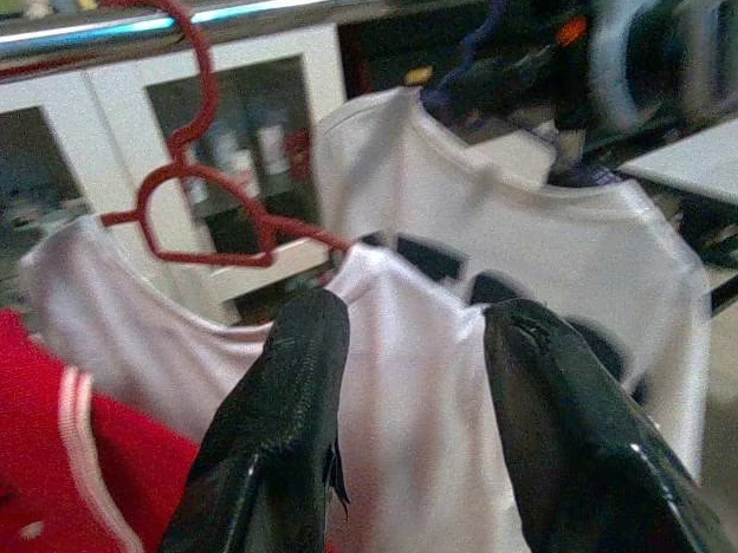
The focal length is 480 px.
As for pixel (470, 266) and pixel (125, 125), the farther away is pixel (125, 125).
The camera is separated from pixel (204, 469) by 2.5 inches.
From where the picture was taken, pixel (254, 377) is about 2.7 inches away.
